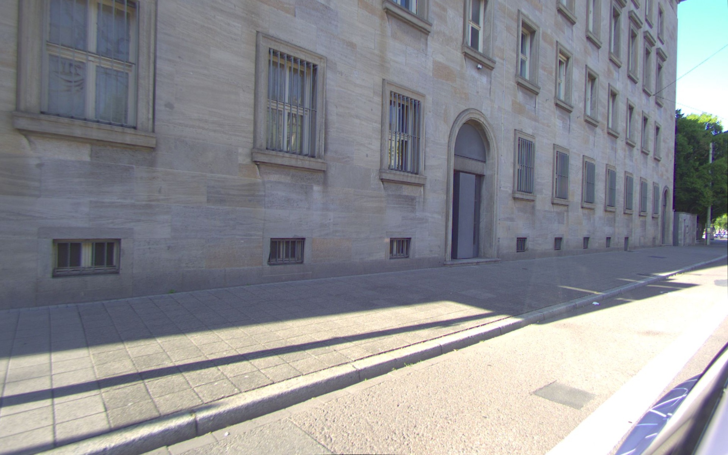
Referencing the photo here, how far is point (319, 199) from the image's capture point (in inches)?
323

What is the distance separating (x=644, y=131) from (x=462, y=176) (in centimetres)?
1986

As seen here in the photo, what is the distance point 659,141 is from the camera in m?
27.2

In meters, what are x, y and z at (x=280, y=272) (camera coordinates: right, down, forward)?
(-1.59, 0.96, 7.59)

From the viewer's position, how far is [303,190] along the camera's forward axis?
26.0ft

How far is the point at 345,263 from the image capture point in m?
8.67

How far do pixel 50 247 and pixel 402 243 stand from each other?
24.0ft

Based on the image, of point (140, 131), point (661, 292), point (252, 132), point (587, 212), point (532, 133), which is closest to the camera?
point (140, 131)

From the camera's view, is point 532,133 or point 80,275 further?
point 532,133

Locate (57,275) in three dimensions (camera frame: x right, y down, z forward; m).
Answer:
(-4.35, 0.73, 5.43)

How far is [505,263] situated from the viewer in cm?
1227

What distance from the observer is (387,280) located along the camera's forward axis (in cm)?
818

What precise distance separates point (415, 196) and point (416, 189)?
0.69 ft

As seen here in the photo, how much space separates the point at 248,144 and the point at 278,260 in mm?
2280

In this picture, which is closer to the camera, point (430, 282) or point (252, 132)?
point (252, 132)

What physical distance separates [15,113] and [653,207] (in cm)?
3261

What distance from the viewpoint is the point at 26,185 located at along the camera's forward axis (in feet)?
16.8

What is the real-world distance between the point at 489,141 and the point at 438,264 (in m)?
4.80

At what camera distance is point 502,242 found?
13.2 m

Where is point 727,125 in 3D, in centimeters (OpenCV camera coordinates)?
(4241, -1082, 4338)

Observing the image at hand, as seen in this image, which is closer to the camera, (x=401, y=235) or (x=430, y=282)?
(x=430, y=282)

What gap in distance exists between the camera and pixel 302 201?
793cm

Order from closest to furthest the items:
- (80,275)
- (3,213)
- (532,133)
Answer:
(3,213), (80,275), (532,133)
